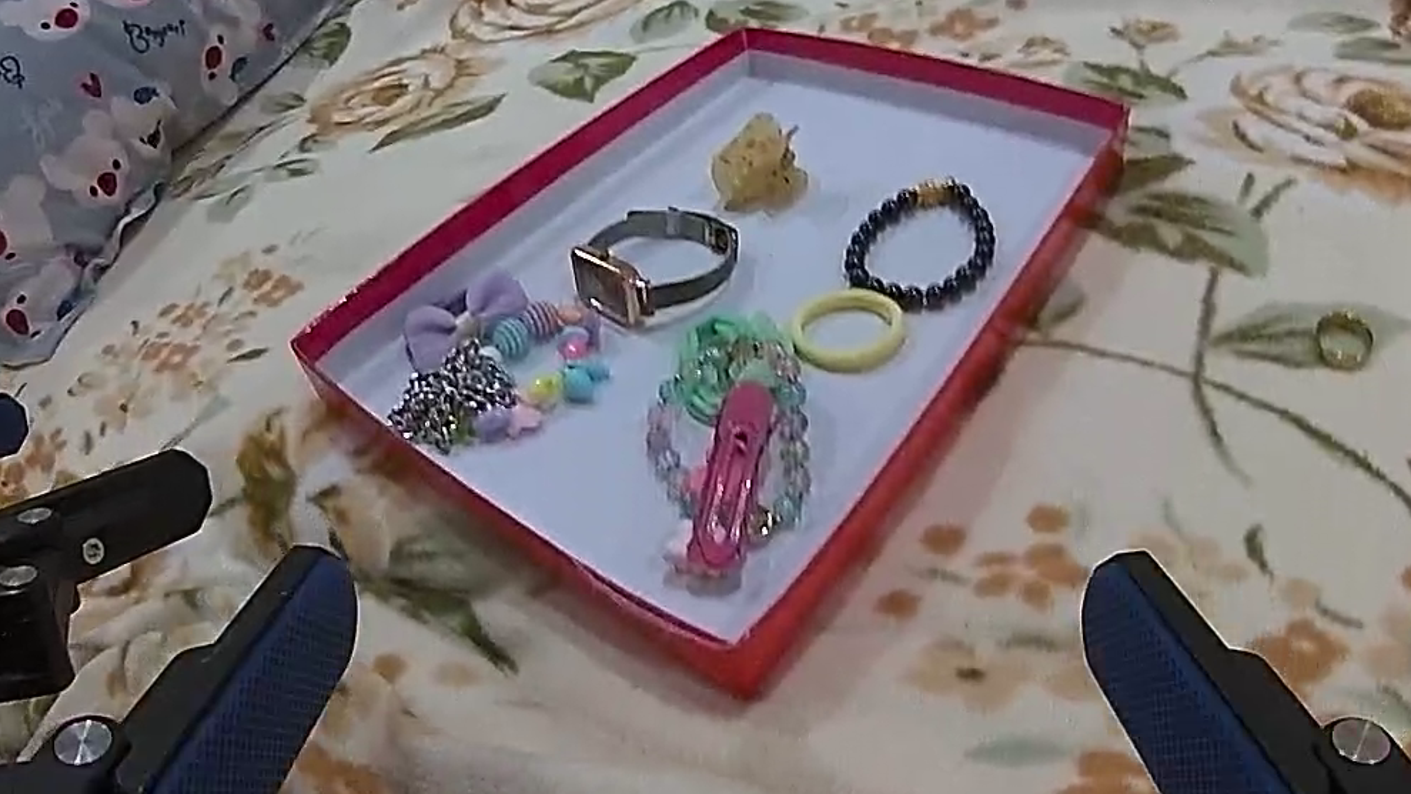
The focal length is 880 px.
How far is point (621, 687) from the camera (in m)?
0.212
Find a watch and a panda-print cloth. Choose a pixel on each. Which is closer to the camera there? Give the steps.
Watch: at (611, 283), depth: about 31.7 cm
Panda-print cloth: at (9, 129), depth: about 45.6 cm
Compare the depths: 31.7 < 45.6
Closer: watch
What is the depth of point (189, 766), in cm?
6.5
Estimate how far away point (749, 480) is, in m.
0.241
